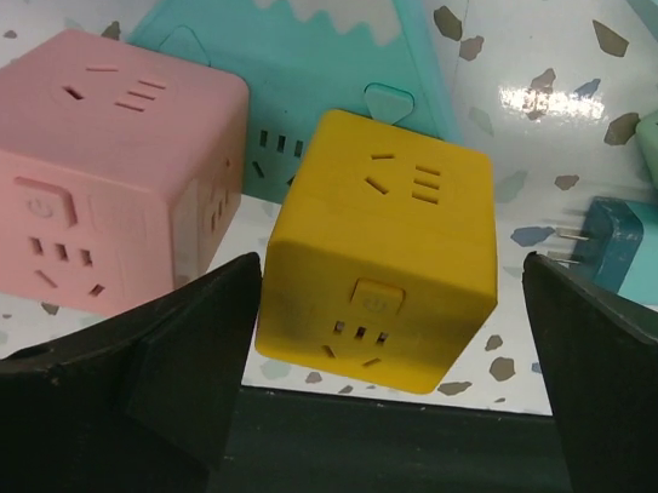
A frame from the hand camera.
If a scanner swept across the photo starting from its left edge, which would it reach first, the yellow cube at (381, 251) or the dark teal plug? the yellow cube
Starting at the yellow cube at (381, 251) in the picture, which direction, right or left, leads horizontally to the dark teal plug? right
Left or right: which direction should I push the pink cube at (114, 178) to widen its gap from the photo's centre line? left
